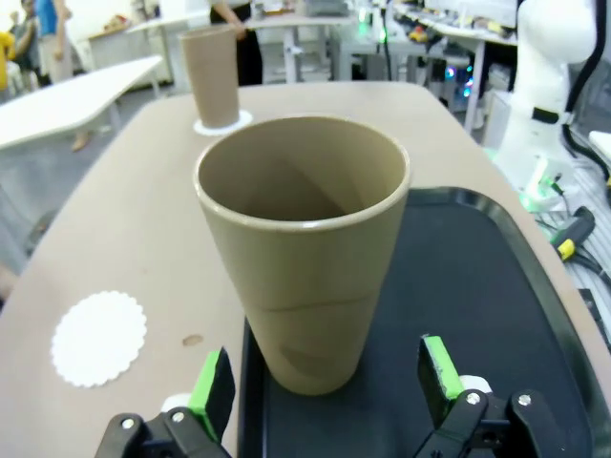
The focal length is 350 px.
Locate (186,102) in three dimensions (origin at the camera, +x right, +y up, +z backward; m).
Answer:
(-0.239, 0.266, -0.641)

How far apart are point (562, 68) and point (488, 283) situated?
479 millimetres

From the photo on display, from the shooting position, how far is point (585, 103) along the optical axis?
2386mm

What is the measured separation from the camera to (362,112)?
0.552 metres

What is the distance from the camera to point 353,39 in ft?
5.990

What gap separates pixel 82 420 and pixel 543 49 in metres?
0.755

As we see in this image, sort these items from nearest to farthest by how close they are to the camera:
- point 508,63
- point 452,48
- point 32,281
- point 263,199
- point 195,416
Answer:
1. point 195,416
2. point 263,199
3. point 32,281
4. point 508,63
5. point 452,48

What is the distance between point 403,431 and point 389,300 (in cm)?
10.8

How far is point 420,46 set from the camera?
1.651m

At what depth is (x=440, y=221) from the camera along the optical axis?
0.338 meters

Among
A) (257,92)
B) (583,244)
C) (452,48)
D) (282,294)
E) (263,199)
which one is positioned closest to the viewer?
(282,294)

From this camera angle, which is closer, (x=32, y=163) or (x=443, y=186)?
(x=443, y=186)

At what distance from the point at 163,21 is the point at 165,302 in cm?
308.6

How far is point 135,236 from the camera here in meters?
0.346

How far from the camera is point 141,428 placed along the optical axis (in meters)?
0.081

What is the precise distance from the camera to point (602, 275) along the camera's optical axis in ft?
1.416

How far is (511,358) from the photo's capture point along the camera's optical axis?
22.1 centimetres

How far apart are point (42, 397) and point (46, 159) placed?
3.284m

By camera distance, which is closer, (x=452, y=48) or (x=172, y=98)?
(x=172, y=98)

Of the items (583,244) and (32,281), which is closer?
(32,281)

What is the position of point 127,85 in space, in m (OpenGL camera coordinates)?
(-0.524, 0.440, -0.870)

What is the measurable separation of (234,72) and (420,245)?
37.1cm

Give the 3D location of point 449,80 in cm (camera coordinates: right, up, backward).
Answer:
(118.7, 127.0, -251.3)
